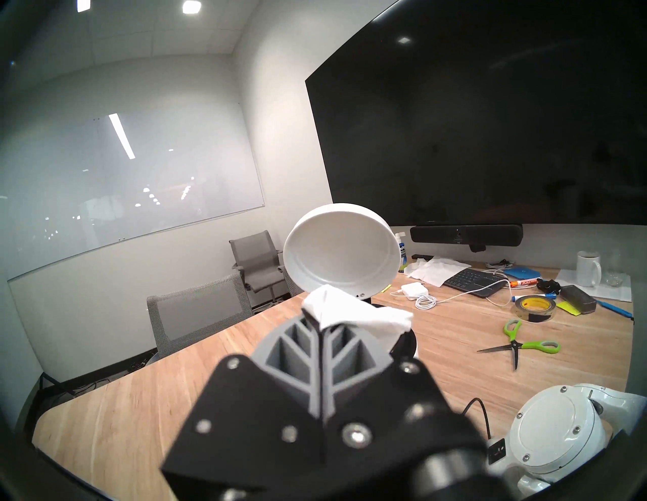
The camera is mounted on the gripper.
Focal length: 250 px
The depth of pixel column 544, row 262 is 81.7 centimeters.
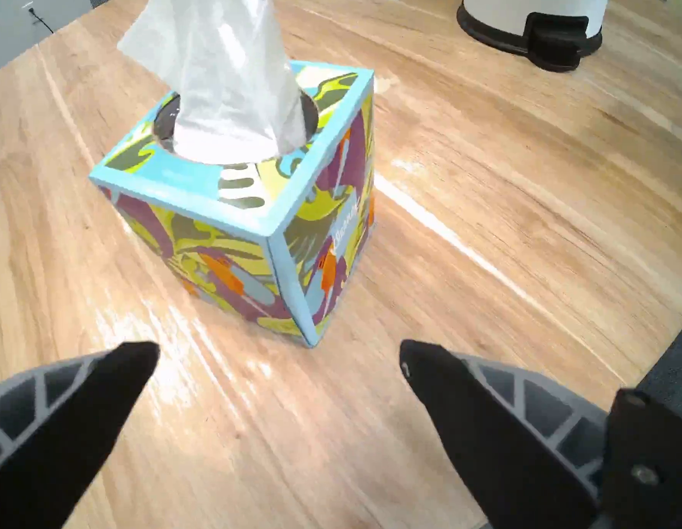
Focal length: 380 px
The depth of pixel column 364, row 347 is 24.5 centimeters.
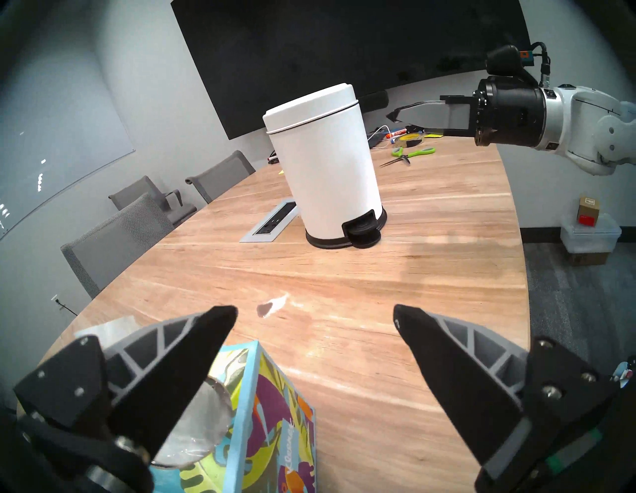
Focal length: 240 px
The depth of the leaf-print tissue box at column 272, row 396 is 16.3 centimeters.
